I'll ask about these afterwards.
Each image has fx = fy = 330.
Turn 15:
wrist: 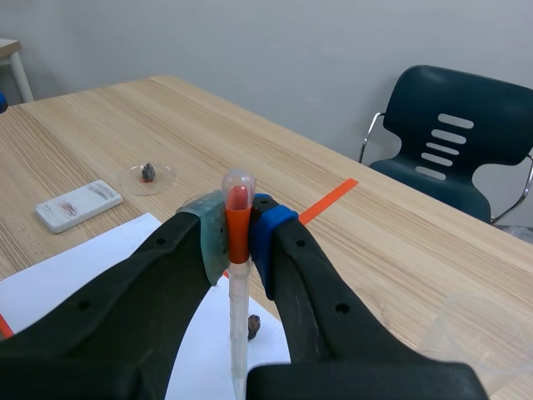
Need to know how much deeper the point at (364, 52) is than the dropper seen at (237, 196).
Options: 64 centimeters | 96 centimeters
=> 96 centimeters
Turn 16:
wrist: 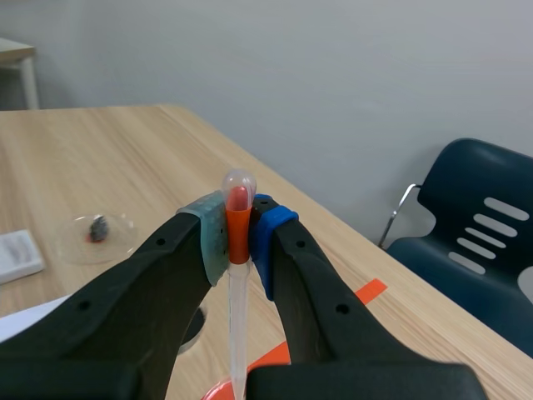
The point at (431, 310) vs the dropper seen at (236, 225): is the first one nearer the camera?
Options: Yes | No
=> No
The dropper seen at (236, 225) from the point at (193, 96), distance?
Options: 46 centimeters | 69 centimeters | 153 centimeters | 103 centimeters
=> 103 centimeters
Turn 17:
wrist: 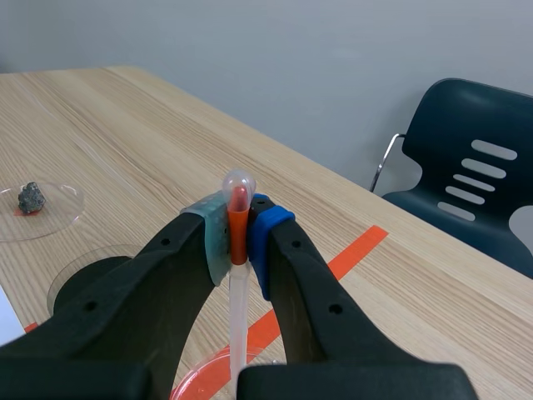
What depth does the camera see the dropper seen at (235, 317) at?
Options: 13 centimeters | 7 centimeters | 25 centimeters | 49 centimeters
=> 13 centimeters
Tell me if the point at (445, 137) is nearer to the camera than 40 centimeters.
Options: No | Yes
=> No
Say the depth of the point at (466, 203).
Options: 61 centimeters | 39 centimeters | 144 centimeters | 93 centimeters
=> 93 centimeters
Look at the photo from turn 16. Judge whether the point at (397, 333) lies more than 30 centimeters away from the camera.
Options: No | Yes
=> Yes
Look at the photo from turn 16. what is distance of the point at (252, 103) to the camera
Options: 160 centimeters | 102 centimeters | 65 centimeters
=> 102 centimeters
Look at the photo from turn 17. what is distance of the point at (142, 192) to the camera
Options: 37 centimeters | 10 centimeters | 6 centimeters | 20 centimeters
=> 37 centimeters
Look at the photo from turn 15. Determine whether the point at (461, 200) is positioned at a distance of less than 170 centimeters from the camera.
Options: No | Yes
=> Yes
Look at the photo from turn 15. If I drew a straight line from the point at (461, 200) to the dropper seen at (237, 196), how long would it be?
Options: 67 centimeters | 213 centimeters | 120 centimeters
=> 120 centimeters
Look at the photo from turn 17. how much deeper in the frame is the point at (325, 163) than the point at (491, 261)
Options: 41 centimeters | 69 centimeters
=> 69 centimeters
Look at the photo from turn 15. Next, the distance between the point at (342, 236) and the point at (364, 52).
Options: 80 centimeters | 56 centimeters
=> 80 centimeters
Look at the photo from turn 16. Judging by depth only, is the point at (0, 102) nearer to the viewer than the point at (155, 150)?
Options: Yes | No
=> No
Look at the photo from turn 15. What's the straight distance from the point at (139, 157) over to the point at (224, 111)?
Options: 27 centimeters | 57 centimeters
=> 27 centimeters
